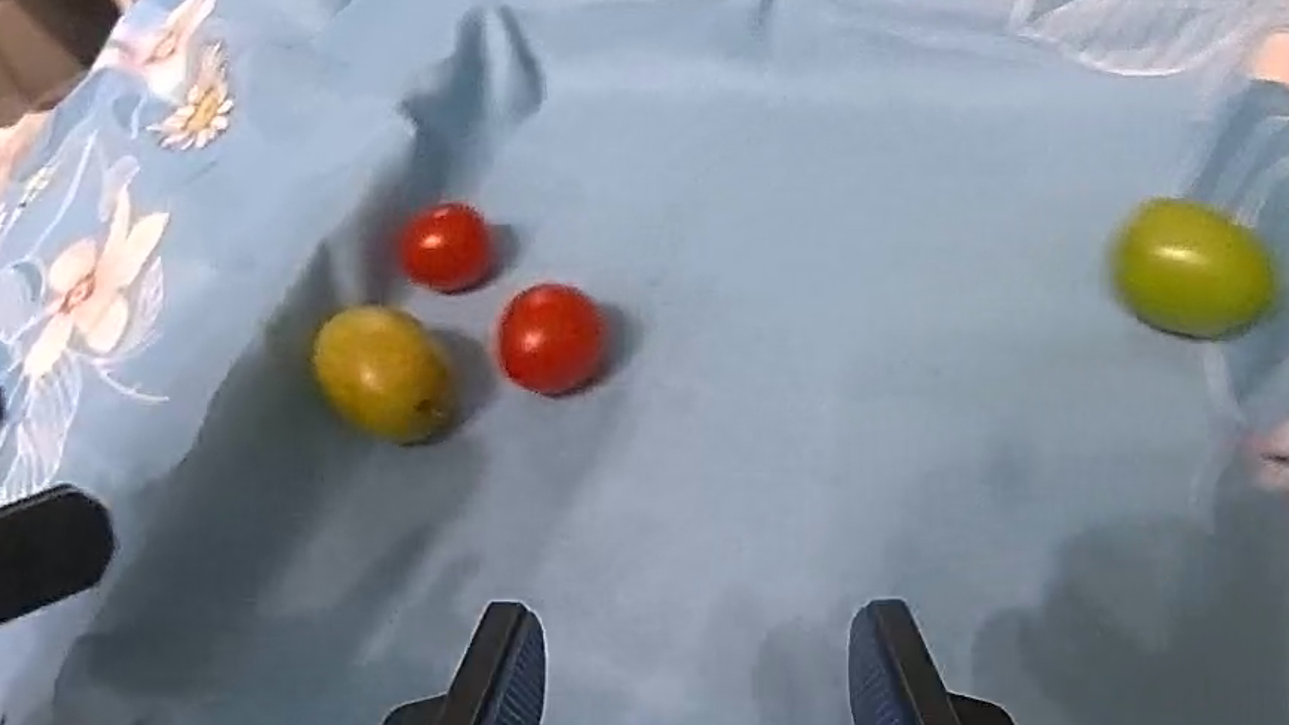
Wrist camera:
> How wide is the red tomato at column 555, row 338, so I know how far to open the claw? Roughly is fine. Tell me briefly.
28 mm or so.
> The red tomato at column 555, row 338 — depth? Roughly is fine. Tell me briefly.
Around 230 mm.
> what is distance of the green fruit at column 1192, row 271 to the camera
Roughly is fine. Tell me briefly.
About 197 mm.
